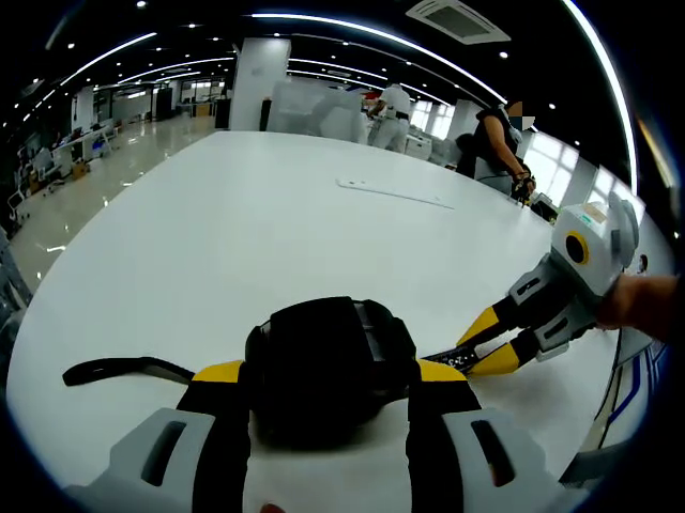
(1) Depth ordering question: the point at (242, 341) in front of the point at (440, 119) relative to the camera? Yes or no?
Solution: yes
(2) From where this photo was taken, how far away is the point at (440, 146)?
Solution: approximately 3.67 metres
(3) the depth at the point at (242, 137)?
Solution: approximately 0.72 metres
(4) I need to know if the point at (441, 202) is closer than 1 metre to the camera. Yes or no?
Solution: yes
